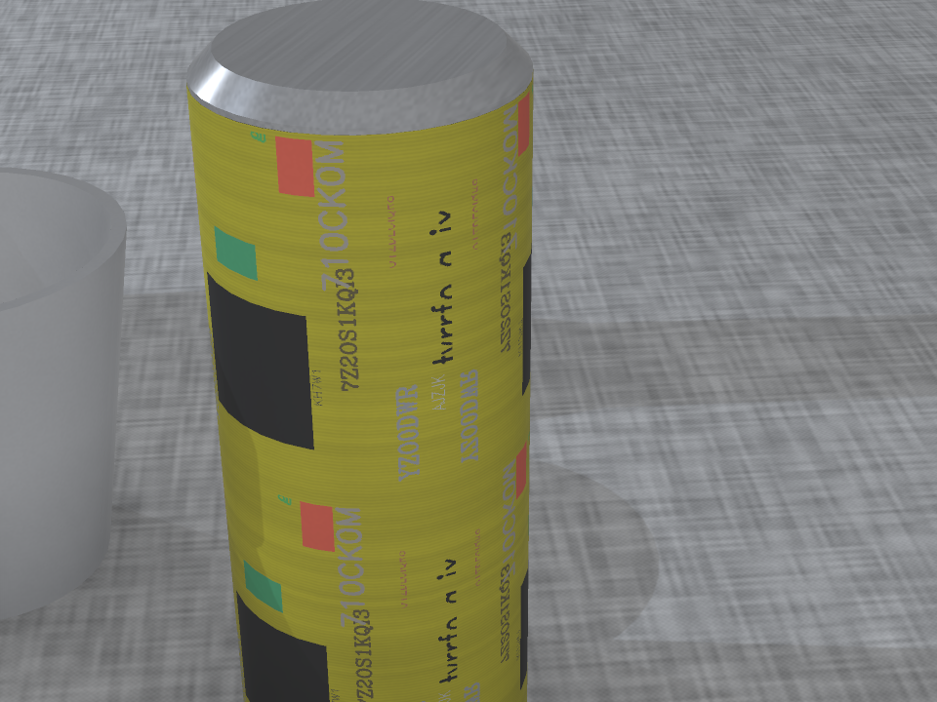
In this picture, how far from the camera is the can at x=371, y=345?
253 mm.

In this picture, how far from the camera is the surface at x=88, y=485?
349 mm.

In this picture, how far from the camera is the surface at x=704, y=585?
358 mm.

